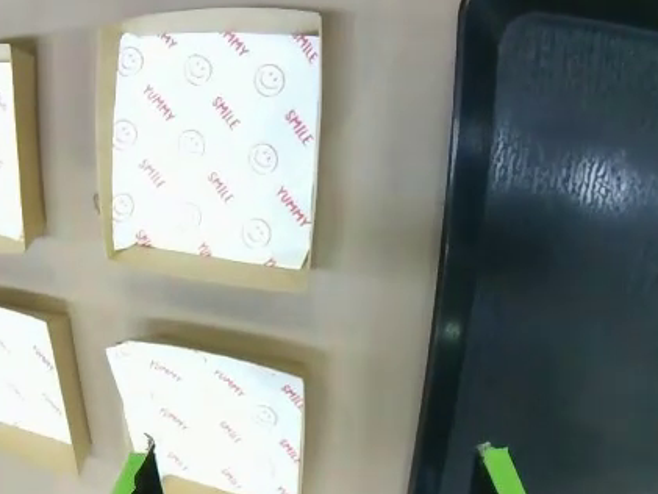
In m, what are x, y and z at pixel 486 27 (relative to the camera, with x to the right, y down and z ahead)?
(0.075, -0.106, 0.251)

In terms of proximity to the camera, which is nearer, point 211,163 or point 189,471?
point 211,163

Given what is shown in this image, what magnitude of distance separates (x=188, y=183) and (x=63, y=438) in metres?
0.267

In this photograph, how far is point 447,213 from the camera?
0.884ft

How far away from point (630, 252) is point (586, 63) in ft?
0.325

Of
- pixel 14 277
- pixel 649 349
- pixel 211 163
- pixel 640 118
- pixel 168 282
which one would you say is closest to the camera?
pixel 640 118

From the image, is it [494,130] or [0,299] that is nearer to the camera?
[494,130]

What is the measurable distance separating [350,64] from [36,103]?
0.218 m

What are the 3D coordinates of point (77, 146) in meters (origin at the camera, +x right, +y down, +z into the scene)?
(-0.165, -0.070, 0.348)

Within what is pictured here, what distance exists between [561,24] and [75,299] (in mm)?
359

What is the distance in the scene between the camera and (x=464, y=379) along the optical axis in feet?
1.025

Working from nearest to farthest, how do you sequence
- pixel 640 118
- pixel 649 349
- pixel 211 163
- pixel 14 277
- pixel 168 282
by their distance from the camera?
pixel 640 118 → pixel 649 349 → pixel 211 163 → pixel 168 282 → pixel 14 277

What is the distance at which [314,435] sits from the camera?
35.9 centimetres

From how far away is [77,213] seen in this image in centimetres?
36.2

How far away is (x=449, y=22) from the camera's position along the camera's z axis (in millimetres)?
270

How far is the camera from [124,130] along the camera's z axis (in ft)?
1.083

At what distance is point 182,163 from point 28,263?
16.1 cm

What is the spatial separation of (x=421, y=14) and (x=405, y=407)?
0.225 metres

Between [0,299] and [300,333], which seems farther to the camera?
[0,299]

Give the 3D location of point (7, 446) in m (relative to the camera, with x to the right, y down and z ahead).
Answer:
(-0.289, 0.173, 0.429)

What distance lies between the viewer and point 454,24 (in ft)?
0.885

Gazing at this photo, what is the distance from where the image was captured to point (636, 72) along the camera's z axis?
0.246m

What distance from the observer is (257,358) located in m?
0.353
